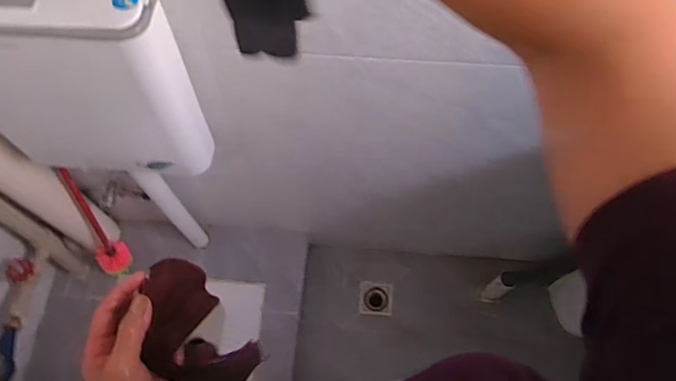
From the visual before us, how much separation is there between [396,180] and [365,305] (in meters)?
0.629

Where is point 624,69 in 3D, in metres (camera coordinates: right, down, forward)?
(0.132, -0.056, 0.227)

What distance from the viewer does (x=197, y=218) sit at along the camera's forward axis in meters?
1.544

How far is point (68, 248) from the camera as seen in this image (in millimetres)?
1452

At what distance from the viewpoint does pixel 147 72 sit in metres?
0.715

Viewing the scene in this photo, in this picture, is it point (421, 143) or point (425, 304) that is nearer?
point (421, 143)

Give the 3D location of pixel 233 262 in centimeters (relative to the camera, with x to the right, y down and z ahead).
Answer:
(-32.8, 22.8, 154.5)

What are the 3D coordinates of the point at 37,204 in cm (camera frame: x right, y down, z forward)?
(-74.2, 3.4, 120.9)

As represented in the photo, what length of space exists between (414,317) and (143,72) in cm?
125.6

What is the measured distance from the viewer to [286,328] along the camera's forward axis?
149.5 centimetres

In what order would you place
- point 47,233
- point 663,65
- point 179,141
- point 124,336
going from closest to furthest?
point 663,65, point 124,336, point 179,141, point 47,233

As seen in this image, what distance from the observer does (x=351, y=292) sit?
1680 mm

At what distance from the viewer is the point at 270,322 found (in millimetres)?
1494

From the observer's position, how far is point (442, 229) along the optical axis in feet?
4.542

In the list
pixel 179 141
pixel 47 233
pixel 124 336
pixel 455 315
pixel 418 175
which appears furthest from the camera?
pixel 455 315

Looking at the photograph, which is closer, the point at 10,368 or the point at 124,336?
the point at 124,336

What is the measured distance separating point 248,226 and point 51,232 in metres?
0.532

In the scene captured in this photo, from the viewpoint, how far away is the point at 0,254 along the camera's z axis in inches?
50.27

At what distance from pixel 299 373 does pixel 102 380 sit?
133.7cm

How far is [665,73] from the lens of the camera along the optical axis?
0.223 meters

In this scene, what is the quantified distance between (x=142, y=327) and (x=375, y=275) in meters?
1.304

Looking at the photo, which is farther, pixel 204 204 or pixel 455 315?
pixel 455 315

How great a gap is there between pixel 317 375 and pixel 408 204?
722mm
